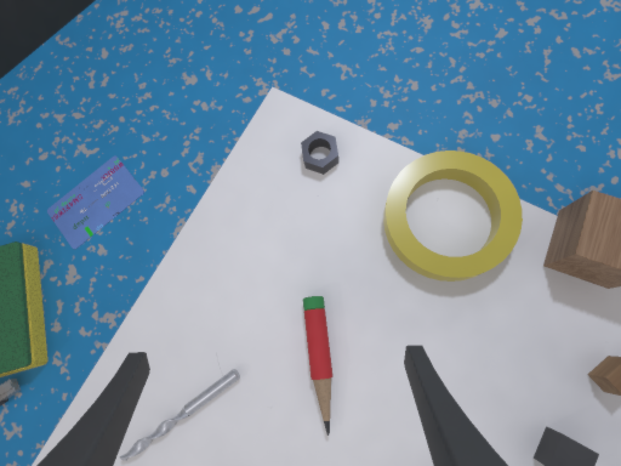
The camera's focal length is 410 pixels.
Between the block seen at [608, 375] and the nut seen at [315, 143], which is further from where the shot was taken?
The nut

How far does the camera sit from the card seen at [95, 202]? Give it in cm.
39.8 centimetres

Which sits in front relative to the camera, pixel [313, 41] or pixel [573, 209]?
Pixel [573, 209]

How far away does the cube seen at [563, 450] sit from the point where this was shot? Give it in cm.
28.6 centimetres

From where the camera is, is pixel [324, 148] the more distant one compared to the marker seen at [319, 353]?
Yes

From the camera, how far is pixel [479, 308]? Give it in cm.
33.9 centimetres

